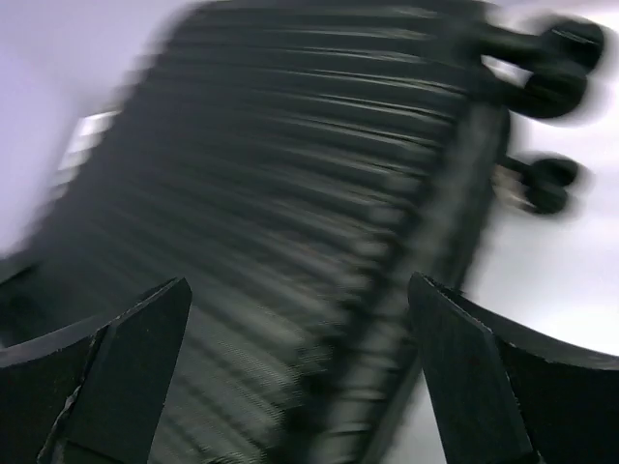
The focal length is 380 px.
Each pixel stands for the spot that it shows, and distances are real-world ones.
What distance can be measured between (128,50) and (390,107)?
2.145 feet

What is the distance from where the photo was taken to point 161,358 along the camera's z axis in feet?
0.395

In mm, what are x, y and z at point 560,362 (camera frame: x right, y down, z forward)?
(43, 22, 63)

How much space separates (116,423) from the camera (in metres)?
0.094

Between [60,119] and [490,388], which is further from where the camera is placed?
[60,119]

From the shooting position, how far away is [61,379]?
74mm

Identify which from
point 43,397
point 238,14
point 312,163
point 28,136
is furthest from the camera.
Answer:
point 28,136

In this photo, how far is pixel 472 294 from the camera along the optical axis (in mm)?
380

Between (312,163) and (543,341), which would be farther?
(312,163)

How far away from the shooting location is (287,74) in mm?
296

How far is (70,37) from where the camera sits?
0.697 metres

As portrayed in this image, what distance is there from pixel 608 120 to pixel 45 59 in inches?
36.97

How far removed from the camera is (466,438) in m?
0.094

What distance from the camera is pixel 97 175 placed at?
343mm

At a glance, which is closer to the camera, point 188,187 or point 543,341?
point 543,341

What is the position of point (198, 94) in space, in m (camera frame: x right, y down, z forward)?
(-0.095, -0.121, 0.331)

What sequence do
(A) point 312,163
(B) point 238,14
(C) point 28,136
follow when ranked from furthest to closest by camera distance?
1. (C) point 28,136
2. (B) point 238,14
3. (A) point 312,163

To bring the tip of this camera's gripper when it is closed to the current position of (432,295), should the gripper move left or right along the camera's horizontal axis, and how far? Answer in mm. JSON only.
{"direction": "right", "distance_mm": 45}

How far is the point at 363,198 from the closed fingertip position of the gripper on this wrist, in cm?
9.8

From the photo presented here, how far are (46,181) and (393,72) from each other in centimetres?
76.3

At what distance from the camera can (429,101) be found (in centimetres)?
23.8

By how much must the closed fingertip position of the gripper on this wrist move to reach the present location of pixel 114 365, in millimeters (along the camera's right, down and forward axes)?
(-42, 13, -56)

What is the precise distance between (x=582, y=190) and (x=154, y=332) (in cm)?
43.2

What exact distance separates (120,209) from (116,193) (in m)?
0.019

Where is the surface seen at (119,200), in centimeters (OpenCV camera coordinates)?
(-15.7, -2.7, 31.8)

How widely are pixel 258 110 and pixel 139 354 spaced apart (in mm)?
227

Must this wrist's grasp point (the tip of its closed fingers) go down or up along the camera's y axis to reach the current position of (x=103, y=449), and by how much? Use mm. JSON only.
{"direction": "down", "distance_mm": 32}
